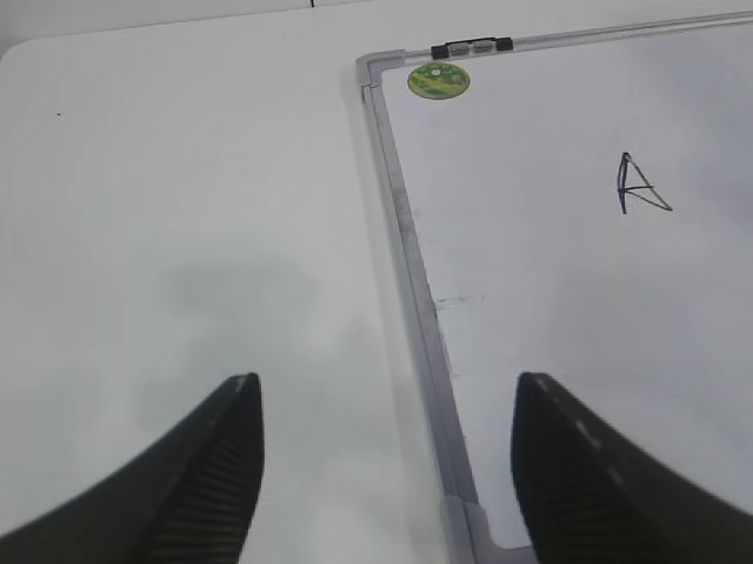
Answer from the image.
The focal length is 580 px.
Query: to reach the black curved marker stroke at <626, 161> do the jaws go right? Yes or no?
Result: Yes
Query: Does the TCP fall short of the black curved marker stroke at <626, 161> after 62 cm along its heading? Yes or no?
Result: No
